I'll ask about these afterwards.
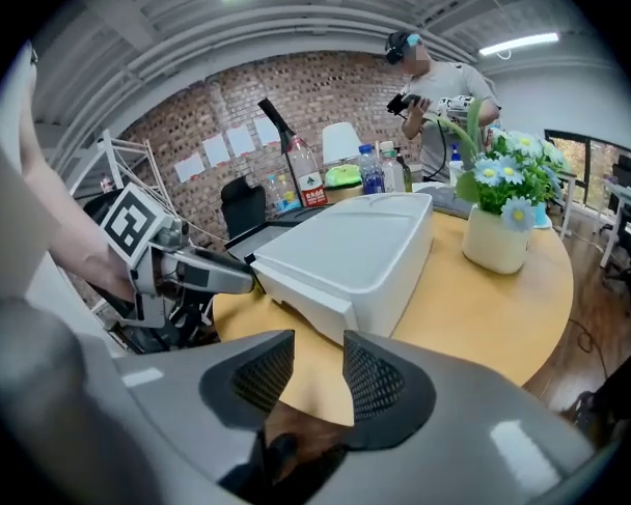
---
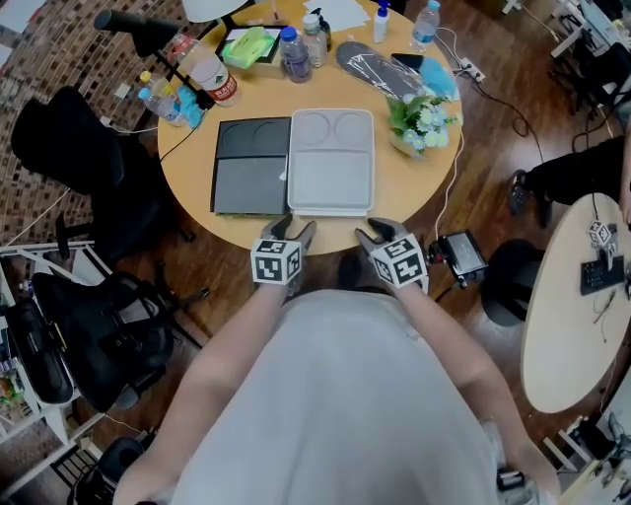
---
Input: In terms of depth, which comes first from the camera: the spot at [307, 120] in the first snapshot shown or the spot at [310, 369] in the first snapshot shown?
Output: The spot at [310, 369] in the first snapshot shown
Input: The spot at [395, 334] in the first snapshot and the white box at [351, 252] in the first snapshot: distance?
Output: ~0.10 m
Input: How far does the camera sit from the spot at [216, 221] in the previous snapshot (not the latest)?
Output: ~1.54 m
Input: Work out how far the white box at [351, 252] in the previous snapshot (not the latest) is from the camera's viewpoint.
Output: ~0.16 m
